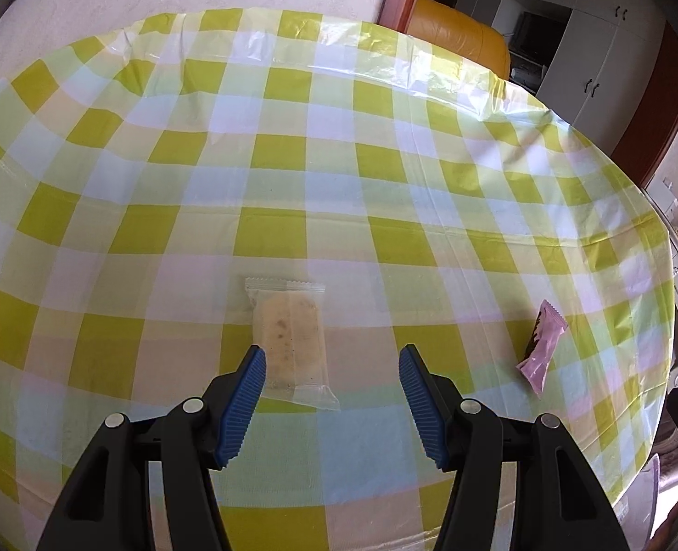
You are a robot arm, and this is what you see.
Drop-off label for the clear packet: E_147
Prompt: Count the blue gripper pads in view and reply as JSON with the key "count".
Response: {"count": 2}

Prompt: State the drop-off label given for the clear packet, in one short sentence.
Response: The drop-off label for the clear packet is E_147.

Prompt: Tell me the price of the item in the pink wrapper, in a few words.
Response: Can't tell from the photo.

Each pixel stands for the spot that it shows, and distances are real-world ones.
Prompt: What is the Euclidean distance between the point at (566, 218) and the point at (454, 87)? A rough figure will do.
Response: 262 millimeters

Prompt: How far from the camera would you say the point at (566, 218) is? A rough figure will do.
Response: 316 millimeters

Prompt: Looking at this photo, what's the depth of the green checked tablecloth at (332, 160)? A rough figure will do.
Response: 285 millimeters

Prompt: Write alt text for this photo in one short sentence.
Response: A black gripper with blue finger pads hovers over a checked tablecloth holding two small wrapped items.

